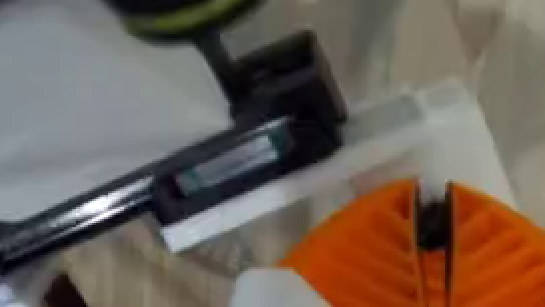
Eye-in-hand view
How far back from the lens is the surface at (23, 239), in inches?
Roughly 7.4 in.

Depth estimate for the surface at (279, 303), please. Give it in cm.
Somewhere near 15.5 cm.

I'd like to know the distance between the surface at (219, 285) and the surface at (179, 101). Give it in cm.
That's roughly 27.8 cm.

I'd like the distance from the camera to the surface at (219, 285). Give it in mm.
416 mm, roughly.

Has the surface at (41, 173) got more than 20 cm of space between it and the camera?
no

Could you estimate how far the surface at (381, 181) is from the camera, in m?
It's 0.187 m away.

